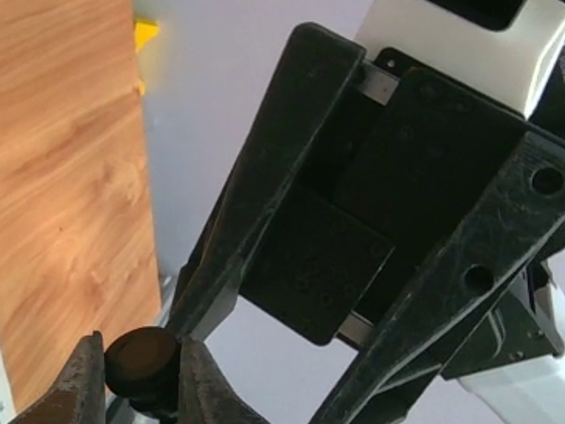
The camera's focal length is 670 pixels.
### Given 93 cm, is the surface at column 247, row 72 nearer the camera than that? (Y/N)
Y.

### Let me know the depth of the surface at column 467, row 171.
22 cm.

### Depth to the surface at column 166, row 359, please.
14 cm.

